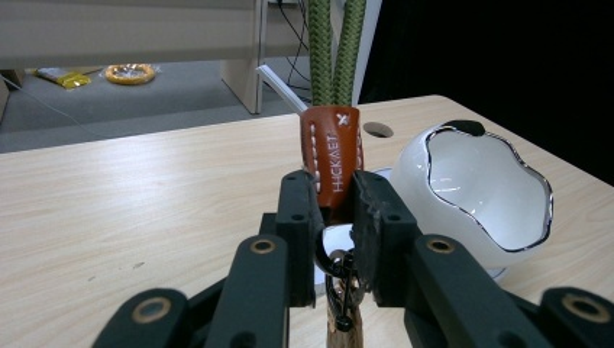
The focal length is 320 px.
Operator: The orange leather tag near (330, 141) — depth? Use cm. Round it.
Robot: 11 cm.
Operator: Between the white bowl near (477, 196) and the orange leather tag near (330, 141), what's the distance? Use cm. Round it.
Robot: Somewhere around 28 cm.
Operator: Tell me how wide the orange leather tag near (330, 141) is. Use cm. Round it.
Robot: I'd estimate 2 cm.
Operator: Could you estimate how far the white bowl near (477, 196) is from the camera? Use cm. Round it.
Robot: Its depth is about 33 cm.
